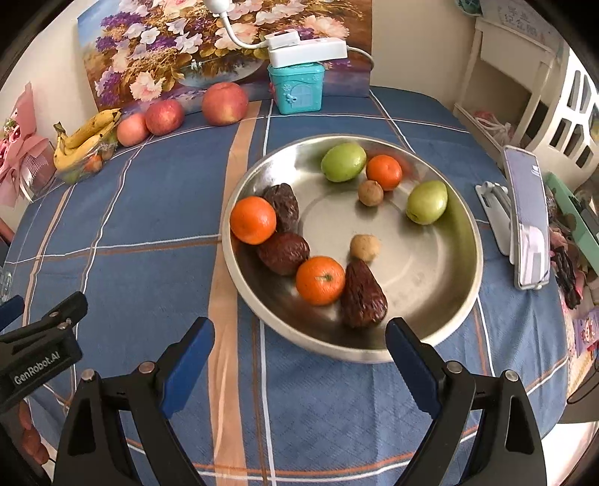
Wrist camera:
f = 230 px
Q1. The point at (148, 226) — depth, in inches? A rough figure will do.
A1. Estimated at 9 in.

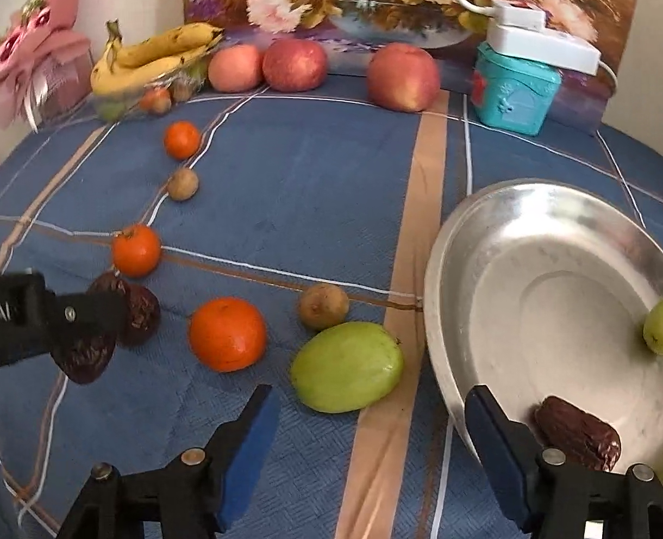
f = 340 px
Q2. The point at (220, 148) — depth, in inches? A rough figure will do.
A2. Estimated at 11 in.

